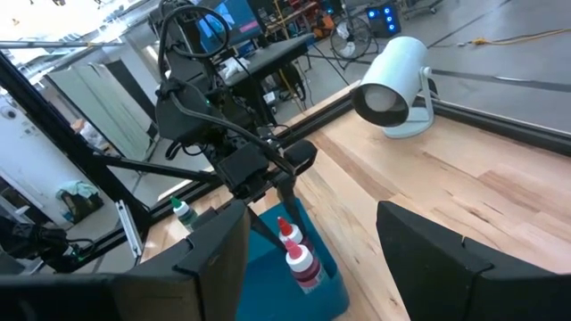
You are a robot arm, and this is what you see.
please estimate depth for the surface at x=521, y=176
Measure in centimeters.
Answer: 38.8 centimeters
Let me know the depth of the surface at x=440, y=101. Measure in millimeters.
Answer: 591 millimeters
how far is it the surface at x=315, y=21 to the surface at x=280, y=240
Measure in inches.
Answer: 196.5 inches
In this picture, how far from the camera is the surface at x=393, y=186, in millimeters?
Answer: 486 millimeters
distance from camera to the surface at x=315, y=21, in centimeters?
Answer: 471.7 centimeters
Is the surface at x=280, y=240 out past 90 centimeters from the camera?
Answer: No
